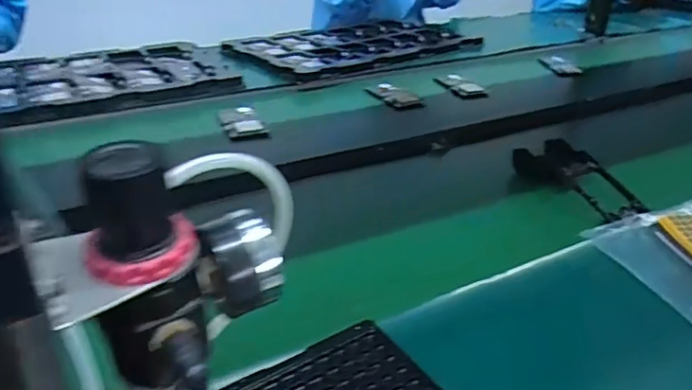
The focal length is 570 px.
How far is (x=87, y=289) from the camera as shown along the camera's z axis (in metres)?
0.18

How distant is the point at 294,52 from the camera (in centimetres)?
126.3

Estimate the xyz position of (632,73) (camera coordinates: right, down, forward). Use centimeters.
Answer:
(104.1, -44.1, 207.3)

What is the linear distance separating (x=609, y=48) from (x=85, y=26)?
4.848 feet

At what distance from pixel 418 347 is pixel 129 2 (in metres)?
1.31

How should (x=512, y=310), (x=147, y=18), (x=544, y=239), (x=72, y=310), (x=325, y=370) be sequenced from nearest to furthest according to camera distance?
(x=72, y=310) < (x=325, y=370) < (x=512, y=310) < (x=544, y=239) < (x=147, y=18)

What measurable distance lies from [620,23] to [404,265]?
1644 millimetres

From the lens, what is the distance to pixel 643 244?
64.6 cm

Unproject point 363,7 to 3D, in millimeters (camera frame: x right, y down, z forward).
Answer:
(49, -531, 1617)

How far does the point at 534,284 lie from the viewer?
58.8cm

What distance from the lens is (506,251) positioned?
750mm

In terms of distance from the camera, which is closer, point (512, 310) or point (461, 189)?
point (512, 310)

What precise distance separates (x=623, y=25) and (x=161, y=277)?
212.3 cm

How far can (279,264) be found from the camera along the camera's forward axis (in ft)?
0.74

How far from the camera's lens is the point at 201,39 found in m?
1.62

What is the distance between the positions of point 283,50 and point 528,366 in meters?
0.93

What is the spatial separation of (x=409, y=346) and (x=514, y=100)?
802 mm

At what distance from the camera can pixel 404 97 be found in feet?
3.47

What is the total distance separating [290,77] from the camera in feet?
3.56

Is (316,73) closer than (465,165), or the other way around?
(465,165)

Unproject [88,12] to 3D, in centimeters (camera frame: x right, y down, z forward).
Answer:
(-64.8, -45.8, 143.8)

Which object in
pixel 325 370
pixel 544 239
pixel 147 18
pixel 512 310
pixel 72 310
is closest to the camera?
pixel 72 310

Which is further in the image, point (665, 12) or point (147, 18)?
point (665, 12)
